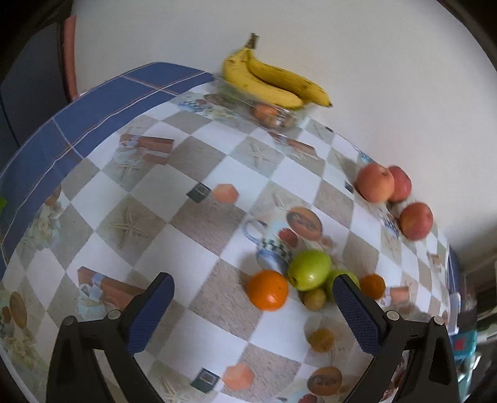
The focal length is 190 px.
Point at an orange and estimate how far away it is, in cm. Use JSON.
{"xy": [266, 287], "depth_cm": 15.6}
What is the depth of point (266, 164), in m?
0.26
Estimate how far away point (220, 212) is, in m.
0.21
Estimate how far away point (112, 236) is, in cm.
16.4
